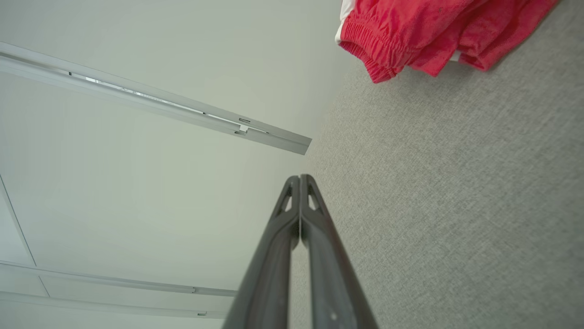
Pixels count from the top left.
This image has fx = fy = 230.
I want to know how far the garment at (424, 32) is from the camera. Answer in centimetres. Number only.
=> 13.6
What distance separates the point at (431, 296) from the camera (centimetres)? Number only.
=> 14.4
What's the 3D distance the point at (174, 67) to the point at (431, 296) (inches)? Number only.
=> 28.6
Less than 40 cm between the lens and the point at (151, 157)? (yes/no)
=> No.
